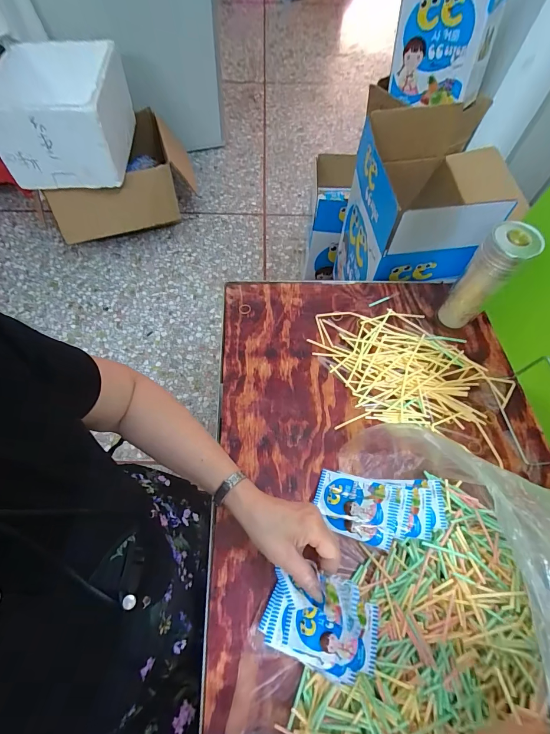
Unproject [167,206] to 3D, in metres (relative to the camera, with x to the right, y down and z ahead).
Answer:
(-0.466, -0.684, 1.503)

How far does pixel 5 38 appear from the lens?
4.594 feet

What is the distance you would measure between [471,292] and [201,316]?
1064mm

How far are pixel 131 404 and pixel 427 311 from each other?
21.72 inches

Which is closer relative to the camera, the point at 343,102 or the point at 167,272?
the point at 167,272

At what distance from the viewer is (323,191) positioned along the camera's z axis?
1.245 meters

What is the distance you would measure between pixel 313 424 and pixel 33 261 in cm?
166.5

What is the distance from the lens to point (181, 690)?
41.2cm

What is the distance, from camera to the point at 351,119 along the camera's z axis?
2.040 metres

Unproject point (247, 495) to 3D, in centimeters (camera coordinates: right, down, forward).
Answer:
(-3.0, 14.0, 36.0)

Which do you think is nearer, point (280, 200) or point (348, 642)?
point (348, 642)

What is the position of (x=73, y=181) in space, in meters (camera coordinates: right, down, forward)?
(-0.792, -0.723, 1.355)

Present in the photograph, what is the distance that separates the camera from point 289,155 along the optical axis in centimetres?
199.8

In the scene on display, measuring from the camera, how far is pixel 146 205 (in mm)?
1477

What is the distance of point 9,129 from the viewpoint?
1.175m

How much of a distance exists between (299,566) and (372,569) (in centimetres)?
17.0

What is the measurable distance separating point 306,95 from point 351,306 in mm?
2122

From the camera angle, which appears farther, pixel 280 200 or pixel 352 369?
pixel 280 200

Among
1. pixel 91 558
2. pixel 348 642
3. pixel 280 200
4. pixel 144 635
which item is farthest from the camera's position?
pixel 280 200

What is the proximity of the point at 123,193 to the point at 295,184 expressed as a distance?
2.877 ft

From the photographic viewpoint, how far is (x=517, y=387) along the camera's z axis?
0.598 metres

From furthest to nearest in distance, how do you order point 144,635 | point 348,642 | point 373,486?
point 373,486 > point 348,642 > point 144,635

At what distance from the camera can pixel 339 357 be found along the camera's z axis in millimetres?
609
